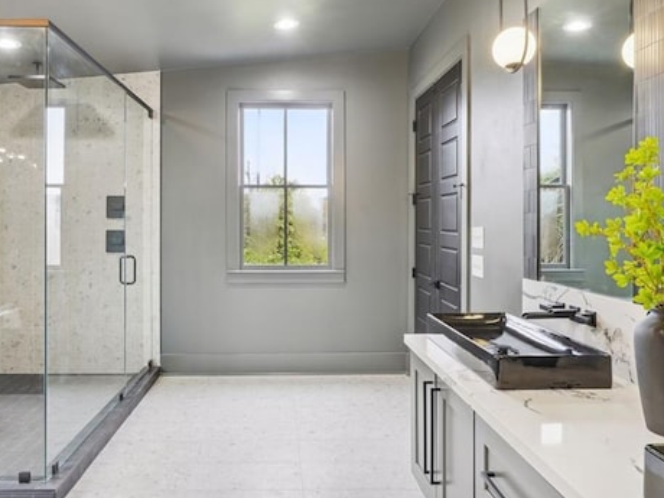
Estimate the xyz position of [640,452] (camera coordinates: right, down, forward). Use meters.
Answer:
(0.69, 0.46, 1.19)

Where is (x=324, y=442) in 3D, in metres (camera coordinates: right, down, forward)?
(-0.06, 1.20, 3.11)

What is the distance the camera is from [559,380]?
64.2 inches

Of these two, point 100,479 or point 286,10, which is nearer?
point 100,479

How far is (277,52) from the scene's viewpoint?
13.3 ft

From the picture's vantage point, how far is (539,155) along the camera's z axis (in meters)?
2.21

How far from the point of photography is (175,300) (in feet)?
14.2

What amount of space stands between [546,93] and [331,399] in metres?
2.68

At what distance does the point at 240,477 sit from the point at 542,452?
1.92 m

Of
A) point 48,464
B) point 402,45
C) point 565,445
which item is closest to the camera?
point 565,445

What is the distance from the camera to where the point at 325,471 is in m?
2.75

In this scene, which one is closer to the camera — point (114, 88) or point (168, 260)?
point (114, 88)

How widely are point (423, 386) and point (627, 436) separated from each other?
1012 millimetres

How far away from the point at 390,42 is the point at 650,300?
3.47 meters

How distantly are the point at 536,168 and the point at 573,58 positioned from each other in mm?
474

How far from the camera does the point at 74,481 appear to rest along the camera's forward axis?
2.51 m

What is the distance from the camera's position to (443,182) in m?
3.54

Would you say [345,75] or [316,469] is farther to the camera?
[345,75]

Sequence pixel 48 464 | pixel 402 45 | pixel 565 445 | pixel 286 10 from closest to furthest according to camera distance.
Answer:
pixel 565 445
pixel 48 464
pixel 286 10
pixel 402 45

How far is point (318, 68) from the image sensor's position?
433 cm

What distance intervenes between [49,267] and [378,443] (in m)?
2.36

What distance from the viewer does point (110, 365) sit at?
3732mm

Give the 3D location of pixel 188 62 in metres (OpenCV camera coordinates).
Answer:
(-1.23, -1.59, 4.06)
